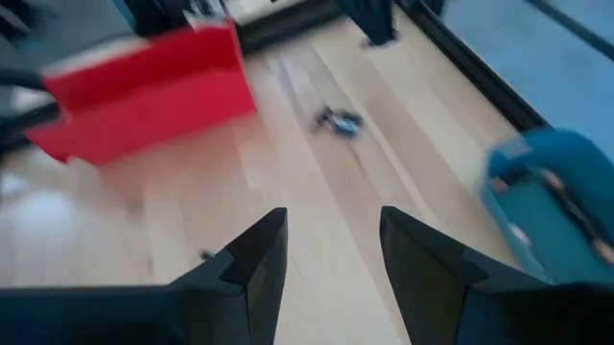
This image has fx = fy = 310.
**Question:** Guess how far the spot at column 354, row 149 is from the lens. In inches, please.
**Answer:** 16.0

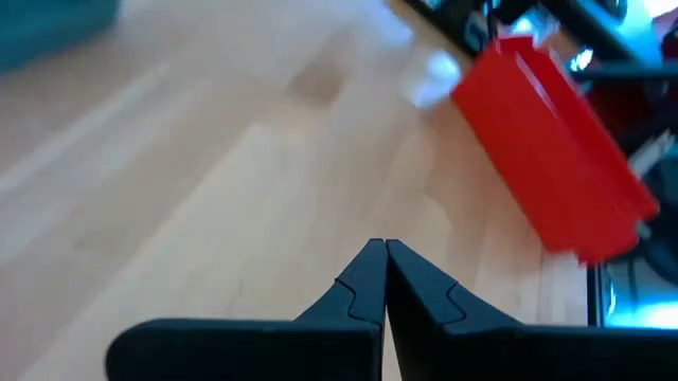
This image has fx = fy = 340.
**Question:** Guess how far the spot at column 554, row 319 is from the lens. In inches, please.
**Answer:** 15.8

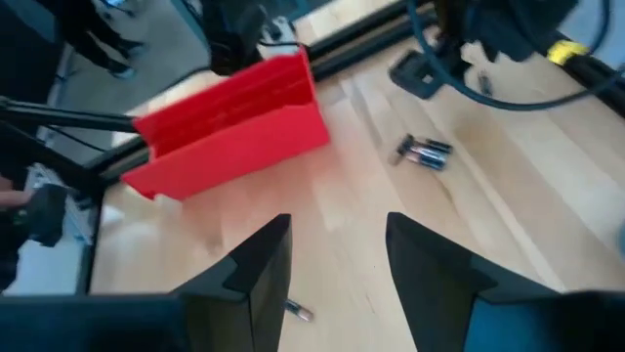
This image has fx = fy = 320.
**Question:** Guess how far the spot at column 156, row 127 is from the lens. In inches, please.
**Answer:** 18.9

